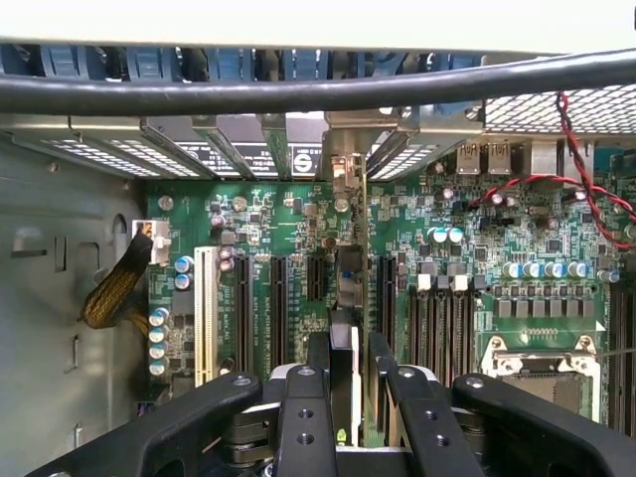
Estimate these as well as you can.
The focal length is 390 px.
Input: Estimate the camera's range to the gpu at pixel [343, 371]. Answer in mm. A rough figure will do. Write numbers in words.
Output: one hundred thirty-six millimetres
Input: Which one's further back, the green motherboard at pixel [477, 239] or the spot at pixel [23, 158]?
Output: the green motherboard at pixel [477, 239]
Input: Work out how far the spot at pixel [27, 444] is from the camera's viewpoint. Answer in mm. A rough figure will do. Write numbers in words.
Output: one hundred thirty-six millimetres
Input: What's the z-distance of the spot at pixel [570, 461] from the camera, in mm? A rough figure will do. Write numbers in words.
Output: seventy-seven millimetres
Input: Tell me the distance from the viewpoint to the spot at pixel [353, 26]. Answer in mm. A rough figure will do. Write numbers in words.
Output: seventy-four millimetres
Input: Does the camera see the spot at pixel [129, 328] from a shorter distance than the spot at pixel [242, 67]? Yes or no?
Output: no
Input: How far into the scene is the spot at pixel [327, 242], counting from the camera, in mm? A rough figure will do. Write numbers in words.
Output: two hundred twenty-six millimetres
Input: Distance from the gpu at pixel [343, 371] to the green motherboard at pixel [477, 239], in mm? A rough figure will do. Write numbers in words.
Output: one hundred thirty-six millimetres
